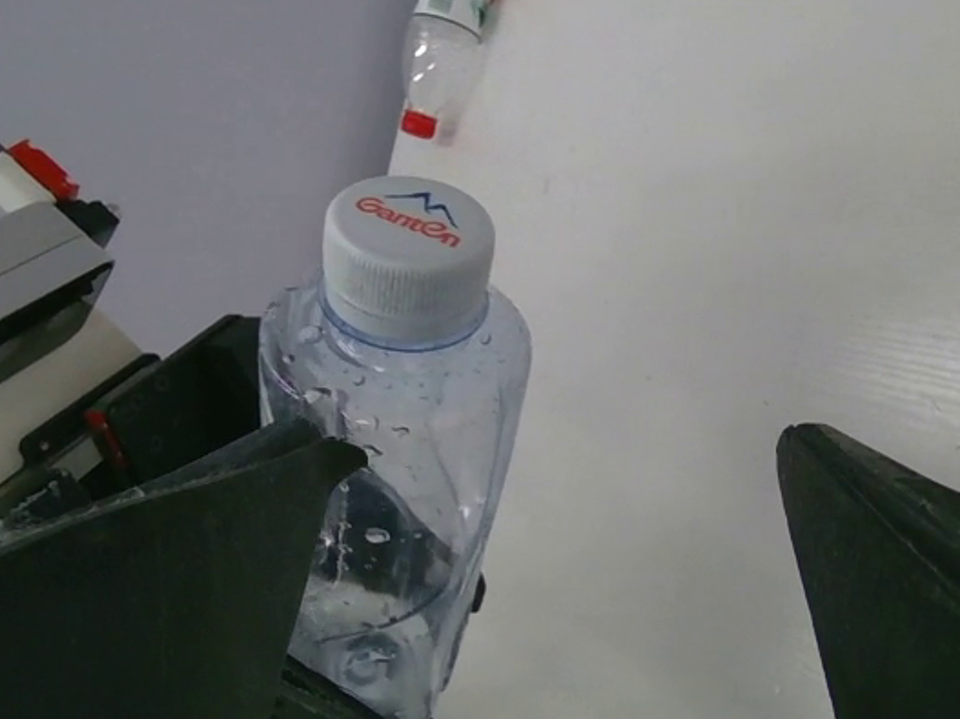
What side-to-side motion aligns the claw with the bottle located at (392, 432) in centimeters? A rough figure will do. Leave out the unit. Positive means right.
-3
